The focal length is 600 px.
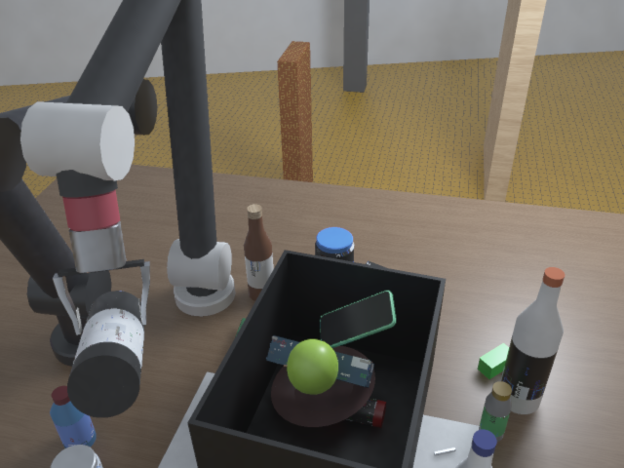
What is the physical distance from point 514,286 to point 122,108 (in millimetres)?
944

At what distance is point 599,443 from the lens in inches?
40.75

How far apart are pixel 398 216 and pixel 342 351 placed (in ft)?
1.815

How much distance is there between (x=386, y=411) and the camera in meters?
1.091

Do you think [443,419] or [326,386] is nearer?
[326,386]

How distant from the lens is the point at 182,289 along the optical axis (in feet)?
4.341

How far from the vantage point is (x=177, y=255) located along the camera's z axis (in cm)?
125.6

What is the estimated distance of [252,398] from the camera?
1060 mm

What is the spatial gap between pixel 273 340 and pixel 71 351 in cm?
45.1

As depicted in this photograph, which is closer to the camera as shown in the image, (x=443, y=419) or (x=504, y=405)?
(x=504, y=405)

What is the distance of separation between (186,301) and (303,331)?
0.264 metres

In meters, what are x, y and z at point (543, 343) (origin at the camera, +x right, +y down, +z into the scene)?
(0.376, 0.178, 0.976)

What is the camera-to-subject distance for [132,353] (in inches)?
31.22

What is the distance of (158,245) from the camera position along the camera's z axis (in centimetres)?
151.1

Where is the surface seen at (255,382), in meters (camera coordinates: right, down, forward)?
(-0.099, 0.264, 1.067)

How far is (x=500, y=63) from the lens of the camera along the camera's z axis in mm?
2733

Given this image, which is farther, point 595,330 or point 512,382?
point 595,330
